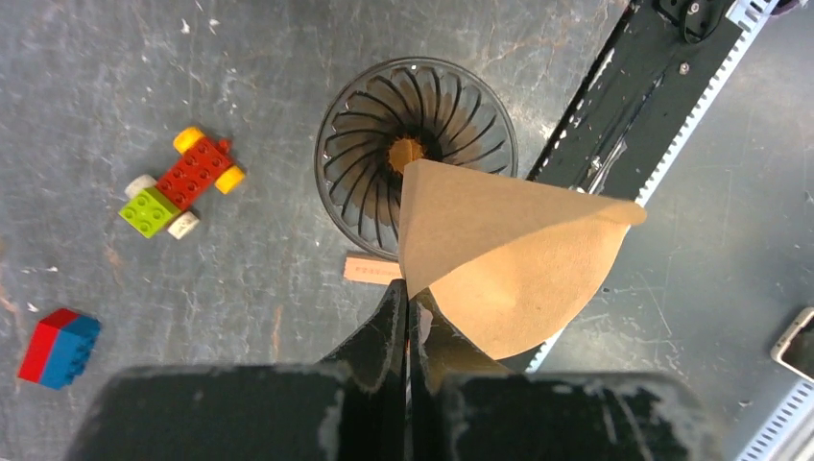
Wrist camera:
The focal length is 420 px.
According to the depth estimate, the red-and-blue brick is 39.1 cm from the camera.
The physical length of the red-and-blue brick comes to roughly 7.3 cm.
